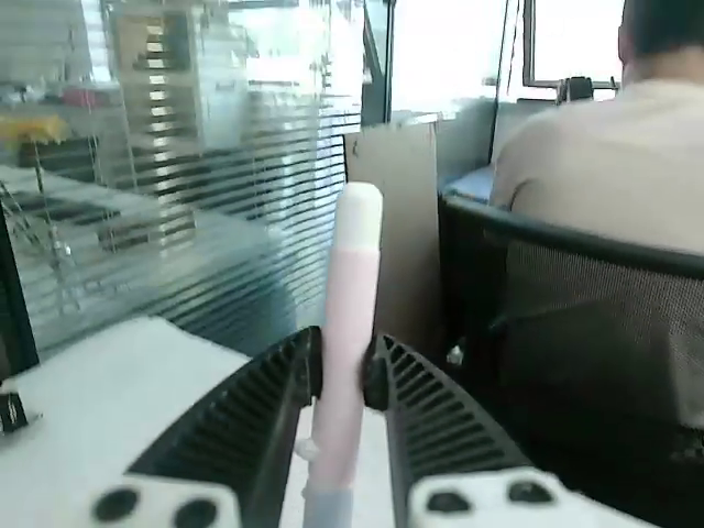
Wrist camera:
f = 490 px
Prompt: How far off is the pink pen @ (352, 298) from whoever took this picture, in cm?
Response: 13.0 centimetres.

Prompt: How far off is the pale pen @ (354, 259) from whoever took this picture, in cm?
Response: 12.8 centimetres.

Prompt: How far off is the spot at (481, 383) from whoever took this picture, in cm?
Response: 84.2 centimetres.

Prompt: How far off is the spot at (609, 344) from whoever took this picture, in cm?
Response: 68.5 centimetres.

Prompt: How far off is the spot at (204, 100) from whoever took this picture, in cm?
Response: 89.9 centimetres.

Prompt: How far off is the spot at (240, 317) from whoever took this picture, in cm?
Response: 104.6 centimetres.

